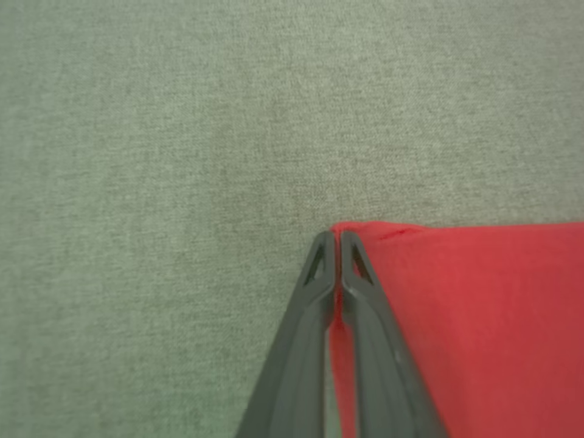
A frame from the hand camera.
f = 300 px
Taking 0.055 meters as the threshold, is the spot at pixel column 389, row 236 beyond it from the camera?
Answer: Yes.
How far does the camera sit from the spot at pixel column 15, row 277? Round it. Use a full sentence.
Answer: The spot at pixel column 15, row 277 is at a depth of 0.11 meters.
Quick check: how far is the spot at pixel column 15, row 277 from the spot at pixel column 389, row 236? Round it. Use a full sentence.
Answer: distance from the spot at pixel column 15, row 277 to the spot at pixel column 389, row 236 is roughly 0.12 meters
From this vantage point, how far off is the spot at pixel column 322, row 308? Round it. Use a full sentence.
Answer: Along the camera's viewing axis, the spot at pixel column 322, row 308 is 0.07 meters out.
From the camera, how far is the spot at pixel column 85, row 397? Round it. Use a full sentence.
Answer: The depth at the spot at pixel column 85, row 397 is 0.09 meters.
Give me the depth of the spot at pixel column 173, row 98. Round it. Use a full sentence.
Answer: The depth at the spot at pixel column 173, row 98 is 0.12 meters.
please estimate depth for the spot at pixel column 134, row 312
Round it. Use a full sentence.
Answer: The spot at pixel column 134, row 312 has a depth from the camera of 0.10 meters.
What is the distance between the spot at pixel column 173, row 98 and the spot at pixel column 322, row 308, measured point to point? Round it. Use a full sentence.
Answer: Measured in 3D, the distance from the spot at pixel column 173, row 98 to the spot at pixel column 322, row 308 is 0.10 meters.
